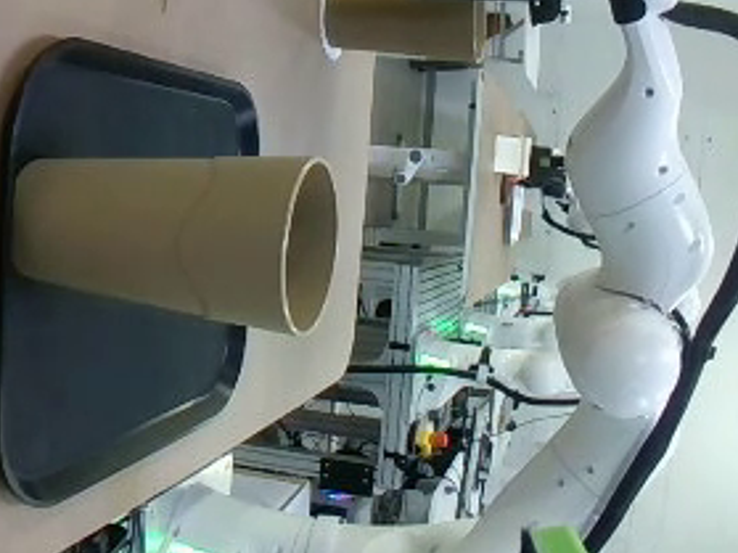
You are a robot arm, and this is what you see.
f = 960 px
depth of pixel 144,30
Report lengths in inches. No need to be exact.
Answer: about 23 inches
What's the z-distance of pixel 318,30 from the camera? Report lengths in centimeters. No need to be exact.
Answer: about 94 centimeters
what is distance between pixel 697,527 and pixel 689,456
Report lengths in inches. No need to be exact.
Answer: about 15 inches
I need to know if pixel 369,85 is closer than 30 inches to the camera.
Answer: no
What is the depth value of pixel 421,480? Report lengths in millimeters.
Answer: about 2673 millimeters
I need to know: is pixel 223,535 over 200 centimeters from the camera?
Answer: no
